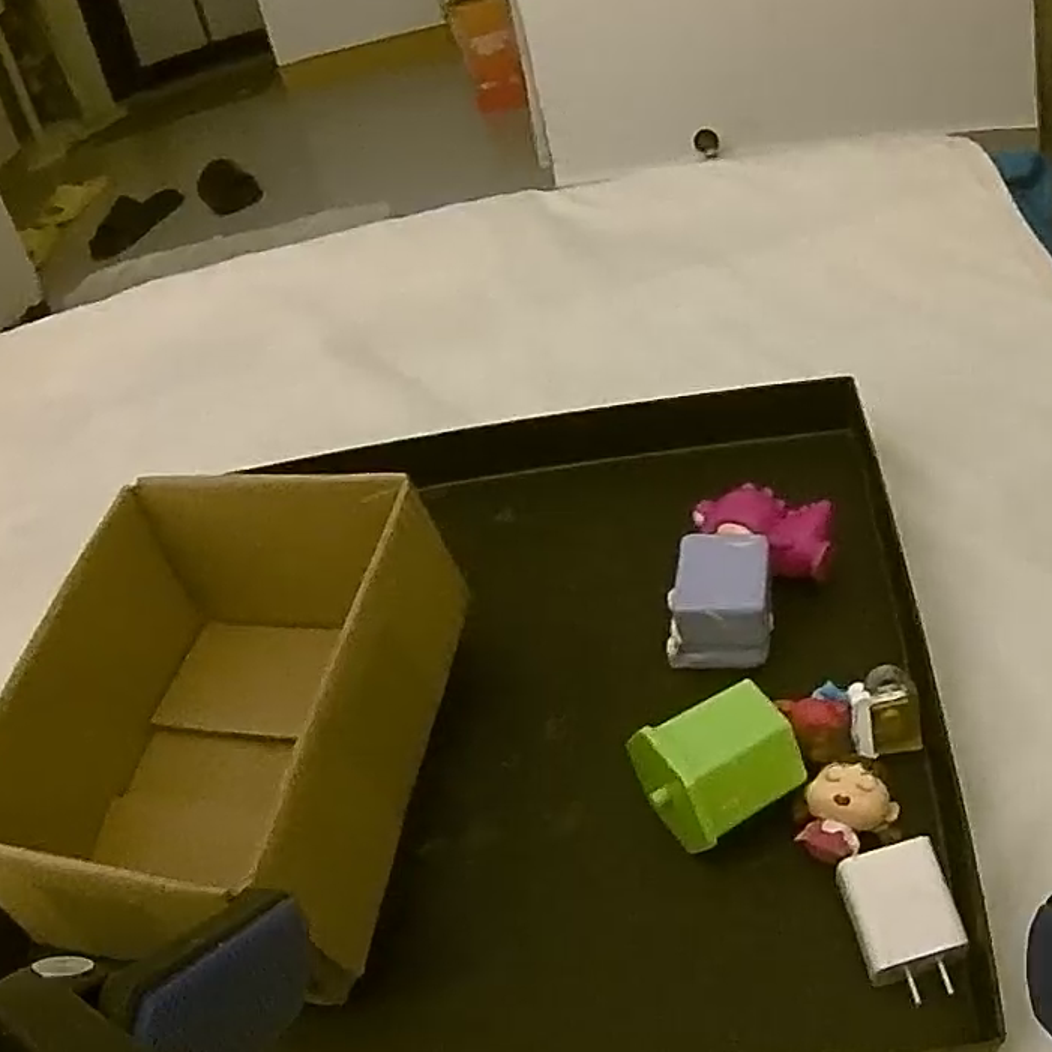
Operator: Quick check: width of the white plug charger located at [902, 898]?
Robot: 3.6 cm
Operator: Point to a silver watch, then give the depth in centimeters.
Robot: silver watch not found
